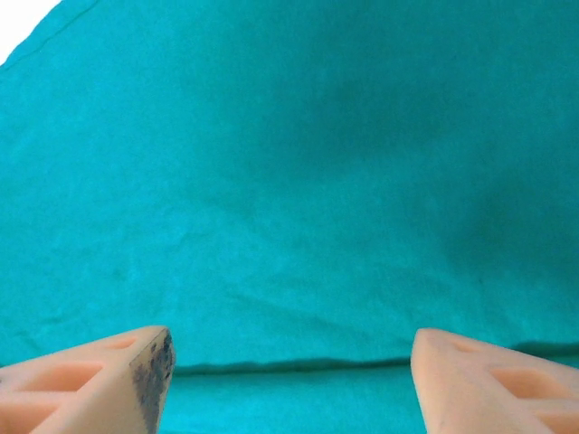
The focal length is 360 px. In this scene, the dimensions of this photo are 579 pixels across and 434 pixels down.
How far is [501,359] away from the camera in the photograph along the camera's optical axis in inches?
2.86

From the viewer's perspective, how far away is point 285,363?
0.155 metres

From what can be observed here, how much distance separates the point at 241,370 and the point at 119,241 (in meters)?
0.092

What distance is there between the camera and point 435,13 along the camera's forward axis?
105 millimetres

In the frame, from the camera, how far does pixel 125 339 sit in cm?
8.3

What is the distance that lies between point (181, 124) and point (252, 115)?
37 millimetres

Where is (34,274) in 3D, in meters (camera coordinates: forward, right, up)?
(0.234, -0.168, -0.038)

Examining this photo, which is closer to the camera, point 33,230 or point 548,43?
point 548,43

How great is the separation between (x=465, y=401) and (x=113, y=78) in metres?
0.185

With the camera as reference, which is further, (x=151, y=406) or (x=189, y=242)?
(x=189, y=242)

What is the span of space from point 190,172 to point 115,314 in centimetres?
10.4

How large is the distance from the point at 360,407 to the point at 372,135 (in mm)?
107

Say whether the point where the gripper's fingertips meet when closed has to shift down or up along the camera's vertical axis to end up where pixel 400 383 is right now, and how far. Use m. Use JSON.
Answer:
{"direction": "down", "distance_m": 0.029}

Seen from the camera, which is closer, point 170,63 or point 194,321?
point 170,63

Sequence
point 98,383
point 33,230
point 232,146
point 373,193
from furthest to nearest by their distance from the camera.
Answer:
point 33,230
point 232,146
point 373,193
point 98,383

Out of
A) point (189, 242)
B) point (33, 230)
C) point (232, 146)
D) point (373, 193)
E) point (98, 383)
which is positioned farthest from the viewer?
point (33, 230)

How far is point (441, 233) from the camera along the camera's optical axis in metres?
0.116

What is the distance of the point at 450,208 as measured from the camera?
0.373 feet

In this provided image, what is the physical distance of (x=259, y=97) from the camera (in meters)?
0.136

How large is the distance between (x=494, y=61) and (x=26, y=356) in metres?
0.333

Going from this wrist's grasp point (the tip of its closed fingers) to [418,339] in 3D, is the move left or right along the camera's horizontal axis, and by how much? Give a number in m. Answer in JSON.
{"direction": "right", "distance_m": 0.032}

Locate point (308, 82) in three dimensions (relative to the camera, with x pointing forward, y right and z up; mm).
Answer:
(127, 7, 48)

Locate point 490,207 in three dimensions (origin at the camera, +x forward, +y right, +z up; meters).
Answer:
(0.109, 0.062, 0.003)

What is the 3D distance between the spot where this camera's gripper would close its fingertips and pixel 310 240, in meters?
0.051

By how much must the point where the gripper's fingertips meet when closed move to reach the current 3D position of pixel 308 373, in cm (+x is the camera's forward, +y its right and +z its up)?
(5.6, 0.7, -3.3)

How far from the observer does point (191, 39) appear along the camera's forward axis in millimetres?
145

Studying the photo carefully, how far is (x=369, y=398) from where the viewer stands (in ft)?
0.457
